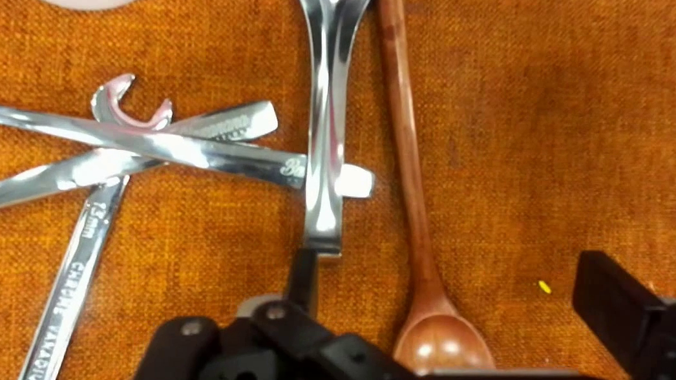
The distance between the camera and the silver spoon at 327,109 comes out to 19 centimetres.
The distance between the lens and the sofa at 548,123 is 20 centimetres.
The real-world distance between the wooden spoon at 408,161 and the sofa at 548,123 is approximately 7 centimetres.
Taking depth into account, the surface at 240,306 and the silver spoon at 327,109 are 8 centimetres apart.
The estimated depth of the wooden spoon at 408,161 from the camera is 19 centimetres.
